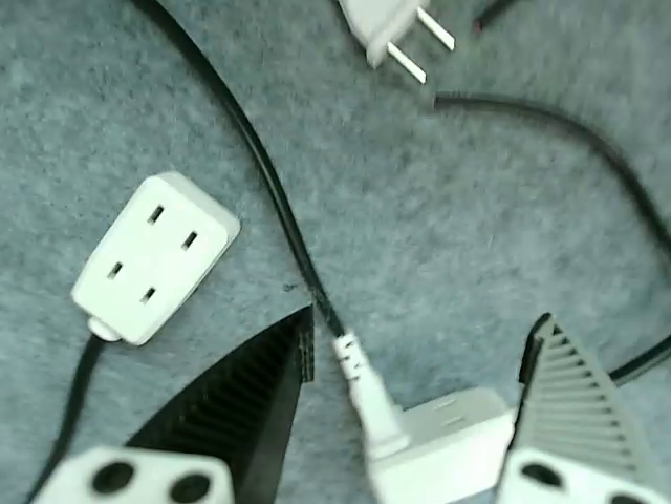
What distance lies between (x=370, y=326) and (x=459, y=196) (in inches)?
2.00

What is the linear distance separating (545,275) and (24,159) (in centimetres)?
16.7

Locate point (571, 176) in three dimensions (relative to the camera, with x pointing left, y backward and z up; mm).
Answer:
(-76, -148, 22)

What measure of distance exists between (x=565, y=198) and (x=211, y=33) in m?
0.118

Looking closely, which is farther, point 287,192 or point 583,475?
point 287,192

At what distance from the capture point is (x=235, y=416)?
9.1 centimetres

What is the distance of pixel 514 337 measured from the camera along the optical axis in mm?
161

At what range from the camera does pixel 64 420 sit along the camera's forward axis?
0.536 ft

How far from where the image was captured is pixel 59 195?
0.148 m

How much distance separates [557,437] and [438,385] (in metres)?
0.084

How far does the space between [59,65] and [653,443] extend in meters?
0.234

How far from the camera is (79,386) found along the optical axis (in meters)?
0.160

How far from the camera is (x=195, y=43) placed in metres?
0.141

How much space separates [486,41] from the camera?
13.8cm

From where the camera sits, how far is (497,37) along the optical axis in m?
0.138

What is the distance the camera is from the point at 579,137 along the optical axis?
14.7 cm

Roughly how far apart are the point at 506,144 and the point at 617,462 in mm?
96

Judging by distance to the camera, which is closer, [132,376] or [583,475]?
[583,475]

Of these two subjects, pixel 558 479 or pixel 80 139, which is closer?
pixel 558 479

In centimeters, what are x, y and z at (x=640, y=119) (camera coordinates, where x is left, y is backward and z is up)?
(-9.4, -14.4, 3.9)

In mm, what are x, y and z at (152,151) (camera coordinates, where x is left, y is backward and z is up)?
(53, -146, 29)
